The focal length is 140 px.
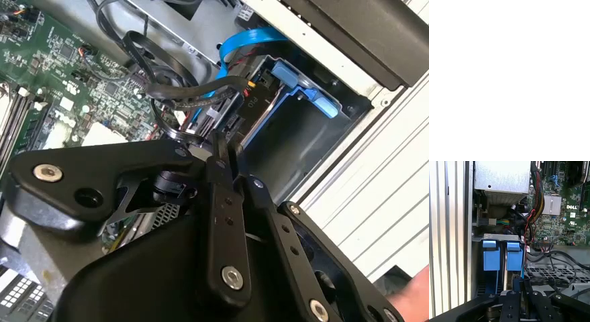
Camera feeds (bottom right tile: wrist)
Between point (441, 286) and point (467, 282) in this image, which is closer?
point (467, 282)

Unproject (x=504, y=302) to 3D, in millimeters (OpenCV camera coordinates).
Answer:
(-3, 42, 93)

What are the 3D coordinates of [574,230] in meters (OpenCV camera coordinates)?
(0.159, -0.028, 0.326)

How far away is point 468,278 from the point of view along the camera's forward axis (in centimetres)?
16.1

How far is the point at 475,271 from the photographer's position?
0.234m

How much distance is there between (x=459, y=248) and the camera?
0.318m

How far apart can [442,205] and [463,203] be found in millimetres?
45

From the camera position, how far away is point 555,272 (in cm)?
31.3

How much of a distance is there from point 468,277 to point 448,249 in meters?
0.182

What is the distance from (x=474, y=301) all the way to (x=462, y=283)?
0.260m

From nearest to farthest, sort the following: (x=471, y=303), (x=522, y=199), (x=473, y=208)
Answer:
(x=471, y=303) → (x=473, y=208) → (x=522, y=199)

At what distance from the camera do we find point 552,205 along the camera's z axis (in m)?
0.302

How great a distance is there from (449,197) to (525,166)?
21.2cm

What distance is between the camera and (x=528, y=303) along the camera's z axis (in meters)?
0.107

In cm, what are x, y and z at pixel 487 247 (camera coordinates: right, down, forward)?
(-2.7, 0.7, 17.0)

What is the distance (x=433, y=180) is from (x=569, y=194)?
304mm

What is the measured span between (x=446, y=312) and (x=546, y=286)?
20.5 cm

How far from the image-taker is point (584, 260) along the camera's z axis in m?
0.355

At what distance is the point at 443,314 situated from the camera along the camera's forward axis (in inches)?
3.13

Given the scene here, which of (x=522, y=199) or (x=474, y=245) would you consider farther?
(x=522, y=199)

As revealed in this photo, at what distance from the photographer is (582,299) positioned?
248mm

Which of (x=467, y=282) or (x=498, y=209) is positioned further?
(x=498, y=209)

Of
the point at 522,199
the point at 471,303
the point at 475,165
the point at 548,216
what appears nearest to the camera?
the point at 471,303
